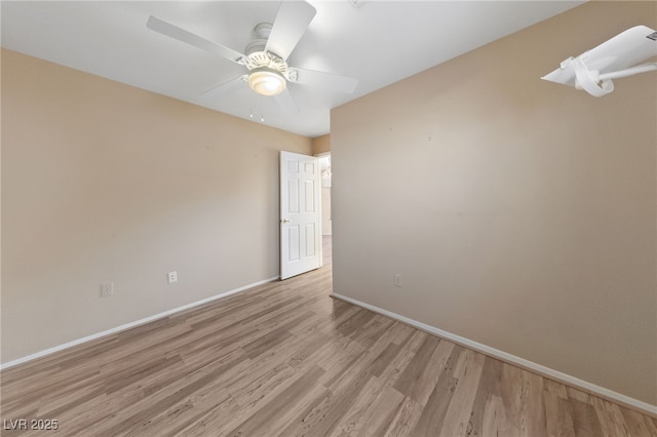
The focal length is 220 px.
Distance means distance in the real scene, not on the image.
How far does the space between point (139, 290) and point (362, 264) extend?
2.44 meters

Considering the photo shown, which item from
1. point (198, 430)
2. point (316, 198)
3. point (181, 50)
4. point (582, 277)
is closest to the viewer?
point (198, 430)

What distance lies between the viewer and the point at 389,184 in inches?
91.7

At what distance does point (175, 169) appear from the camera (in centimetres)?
250

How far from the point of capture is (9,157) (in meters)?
1.67

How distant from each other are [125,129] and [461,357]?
147 inches

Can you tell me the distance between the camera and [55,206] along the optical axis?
6.08 feet

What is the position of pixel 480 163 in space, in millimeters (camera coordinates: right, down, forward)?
(1256, -453, 1777)

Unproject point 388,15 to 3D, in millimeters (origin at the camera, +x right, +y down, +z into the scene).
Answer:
(402, -1358, 1444)

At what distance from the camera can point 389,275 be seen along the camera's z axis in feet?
7.77

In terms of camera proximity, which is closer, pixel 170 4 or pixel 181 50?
pixel 170 4

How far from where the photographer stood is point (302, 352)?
71.3 inches

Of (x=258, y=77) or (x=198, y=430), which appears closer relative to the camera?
(x=198, y=430)

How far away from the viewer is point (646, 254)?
4.12 feet

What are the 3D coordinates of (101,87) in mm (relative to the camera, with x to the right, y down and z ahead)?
(-2154, -1240, 2043)

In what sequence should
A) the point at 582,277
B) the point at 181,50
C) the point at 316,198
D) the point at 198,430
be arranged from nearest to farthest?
the point at 198,430, the point at 582,277, the point at 181,50, the point at 316,198

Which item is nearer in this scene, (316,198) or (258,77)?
(258,77)

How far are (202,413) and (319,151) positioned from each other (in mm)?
3637

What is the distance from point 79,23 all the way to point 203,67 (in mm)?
740

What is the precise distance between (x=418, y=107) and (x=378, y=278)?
6.01ft

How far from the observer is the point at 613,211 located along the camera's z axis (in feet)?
4.35

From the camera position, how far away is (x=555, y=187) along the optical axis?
149cm

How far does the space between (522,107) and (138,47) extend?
2.98m
